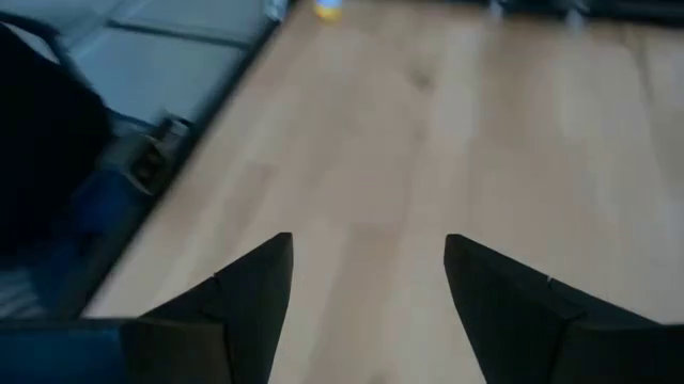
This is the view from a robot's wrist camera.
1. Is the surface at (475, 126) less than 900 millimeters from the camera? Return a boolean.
true
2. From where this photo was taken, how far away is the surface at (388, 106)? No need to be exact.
~408 millimeters
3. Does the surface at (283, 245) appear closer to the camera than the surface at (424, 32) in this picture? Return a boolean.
true
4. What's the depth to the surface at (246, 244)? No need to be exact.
~314 millimeters
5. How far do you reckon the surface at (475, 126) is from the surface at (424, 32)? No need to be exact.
~186 millimeters
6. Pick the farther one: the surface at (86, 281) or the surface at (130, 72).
the surface at (130, 72)
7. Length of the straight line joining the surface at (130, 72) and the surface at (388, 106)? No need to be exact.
~1885 millimeters
